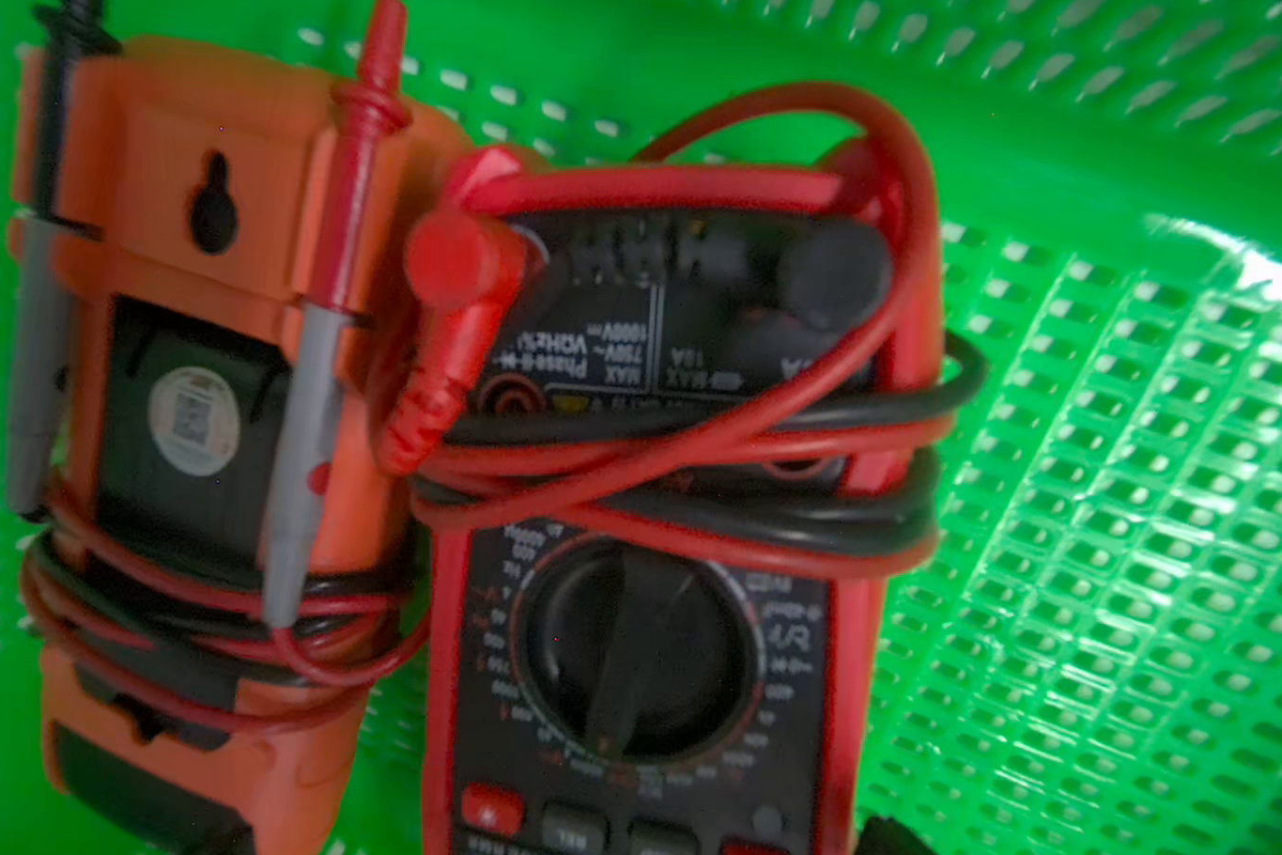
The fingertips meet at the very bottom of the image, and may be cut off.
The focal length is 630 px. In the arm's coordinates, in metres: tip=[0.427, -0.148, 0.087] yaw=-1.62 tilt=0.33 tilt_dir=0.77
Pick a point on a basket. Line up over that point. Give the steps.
Basket: pixel (1189, 783)
Going straight down, the gripper lands at: (579, 773)
Gap right in the image ≈ 0.123 m
Gap up in the image ≈ -0.019 m
Image right, in the arm's axes = (cos(yaw), sin(yaw)) = (cos(-1.62), sin(-1.62)) = (-0.049, -0.999)
Image up, in the arm's axes = (-sin(yaw), cos(yaw)) = (0.999, -0.049)
Move = gap right * image right + gap up * image up = 0.123 * (-0.049, -0.999) + (-0.019) * (0.999, -0.049) = (-0.025, -0.122) m
Goal = tip + move = (0.427, -0.148) + (-0.025, -0.122) = (0.402, -0.270) m
Distance to move = sqrt((-0.025)^2 + (-0.122)^2) = 0.125 m
Lined up already (within 0.02 m)? 0.125 >= 0.02, so no
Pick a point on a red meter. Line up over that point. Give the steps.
Red meter: pixel (663, 419)
Going straight down, the gripper lands at: (579, 773)
Gap right in the image ≈ 0.013 m
Gap up in the image ≈ 0.060 m
Image right, in the arm's axes = (cos(yaw), sin(yaw)) = (cos(-1.62), sin(-1.62)) = (-0.049, -0.999)
Image up, in the arm's axes = (-sin(yaw), cos(yaw)) = (0.999, -0.049)
Move = gap right * image right + gap up * image up = 0.013 * (-0.049, -0.999) + 0.060 * (0.999, -0.049) = (0.059, -0.016) m
Goal = tip + move = (0.427, -0.148) + (0.059, -0.016) = (0.486, -0.164) m
Distance to move = sqrt(0.059^2 + (-0.016)^2) = 0.061 m
Lined up already (within 0.02 m)? 0.061 >= 0.02, so no
